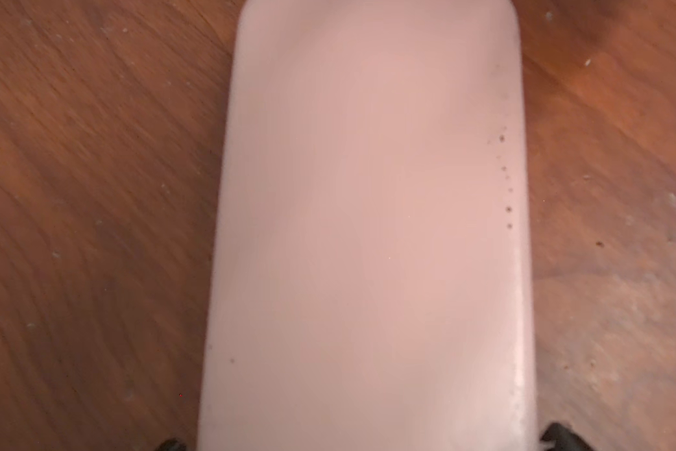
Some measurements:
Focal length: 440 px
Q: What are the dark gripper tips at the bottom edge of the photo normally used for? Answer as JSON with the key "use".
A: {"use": "gripping objects"}
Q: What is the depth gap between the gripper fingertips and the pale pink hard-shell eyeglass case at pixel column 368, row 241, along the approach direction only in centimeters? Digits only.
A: 1.4
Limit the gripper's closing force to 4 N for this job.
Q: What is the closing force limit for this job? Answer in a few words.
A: 4 N
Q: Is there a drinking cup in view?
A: No, there isn't one.
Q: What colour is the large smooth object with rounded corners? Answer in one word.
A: Pink
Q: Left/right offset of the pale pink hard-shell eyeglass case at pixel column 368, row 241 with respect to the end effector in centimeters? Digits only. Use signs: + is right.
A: -0.2
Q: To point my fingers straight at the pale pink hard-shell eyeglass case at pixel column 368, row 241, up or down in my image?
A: up
